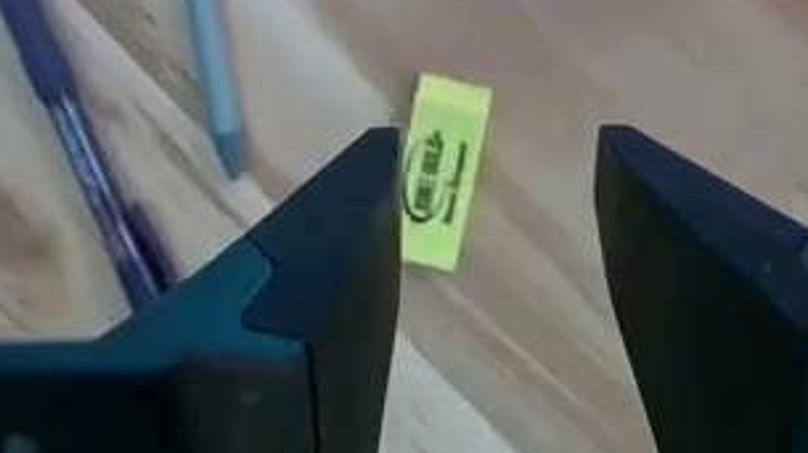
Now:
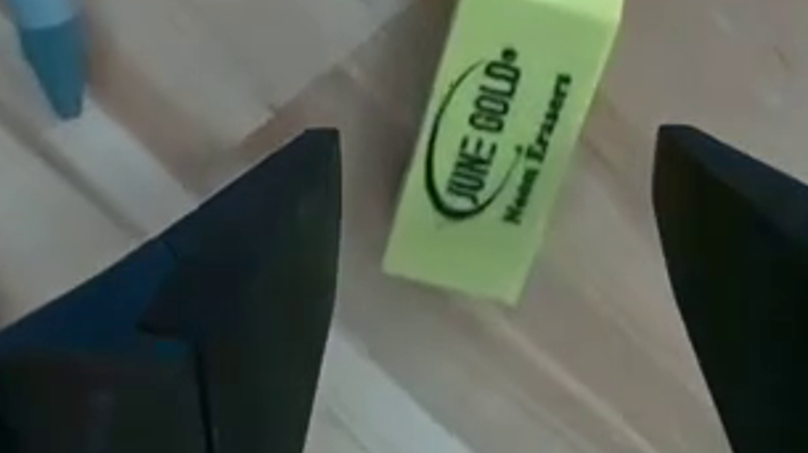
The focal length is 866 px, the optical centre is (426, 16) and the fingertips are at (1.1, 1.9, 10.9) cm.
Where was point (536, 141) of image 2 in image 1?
[454, 178]
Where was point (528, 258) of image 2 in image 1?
[457, 244]
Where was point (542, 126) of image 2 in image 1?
[456, 169]
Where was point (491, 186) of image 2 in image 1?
[435, 203]
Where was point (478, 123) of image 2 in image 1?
[425, 169]
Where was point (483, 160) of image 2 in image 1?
[430, 189]
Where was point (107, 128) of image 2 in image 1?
[250, 186]
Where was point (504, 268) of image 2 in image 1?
[446, 251]
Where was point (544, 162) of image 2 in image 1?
[459, 189]
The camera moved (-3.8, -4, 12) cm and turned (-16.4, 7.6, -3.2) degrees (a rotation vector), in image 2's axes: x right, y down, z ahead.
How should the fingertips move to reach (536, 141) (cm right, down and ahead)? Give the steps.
Same point in image 1: (454, 178)
Lens distortion: small
Corrected for the turn = (454, 178) rotated by (16.4, -7.6, 3.2) degrees = (336, -74)
Disparity in y = -74 - 141 = -215 px
Pixels from centre = -74 - 16 = -90 px
Depth = (focal length × move down - pixels from centre × move ahead) / disparity = (866 × (-4) - (-90) × 12) / (-215) = (-3464 - (-1080)) / (-215) = -2384 / (-215) = 11.1 cm
Right of the camera = (x - centre x) × depth / focal length = (536 - 426) × 11.1 / 866 = 1.4 cm
Down from the camera = (y - centre y) × depth / focal length = (141 - 16) × 11.1 / 866 = 1.6 cm
From the fingertips = (right, down, depth) - fingertips = (1.4, 1.6, 11.1) - (1.1, 1.9, 10.9) = (0.3, -0.3, 0.2) cm
Between the fingers? yes
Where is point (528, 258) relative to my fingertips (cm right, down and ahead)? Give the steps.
Same point in image 1: (457, 244)
Lens distortion: small
Corrected for the turn = (457, 244) rotated by (16.4, -7.6, 3.2) degrees = (336, -11)
Disparity in y = -11 - 258 = -269 px
Pixels from centre = -11 - 16 = -27 px
Depth = (focal length × move down - pixels from centre × move ahead) / disparity = (866 × (-4) - (-27) × 12) / (-269) = (-3464 - (-324)) / (-269) = -3140 / (-269) = 11.7 cm
Right of the camera = (x - centre x) × depth / focal length = (528 - 426) × 11.7 / 866 = 1.4 cm
Down from the camera = (y - centre y) × depth / focal length = (258 - 16) × 11.7 / 866 = 3.3 cm
From the fingertips = (right, down, depth) - fingertips = (1.4, 3.3, 11.7) - (1.1, 1.9, 10.9) = (0.3, 1.4, 0.8) cm
Between the fingers? maybe
